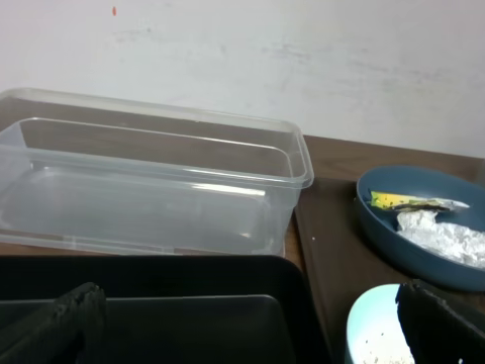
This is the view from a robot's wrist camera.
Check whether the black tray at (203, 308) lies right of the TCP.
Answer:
nope
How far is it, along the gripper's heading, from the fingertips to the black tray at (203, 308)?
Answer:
127 mm
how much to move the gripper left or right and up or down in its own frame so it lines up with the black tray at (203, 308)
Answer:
left: 38 mm, then down: 142 mm
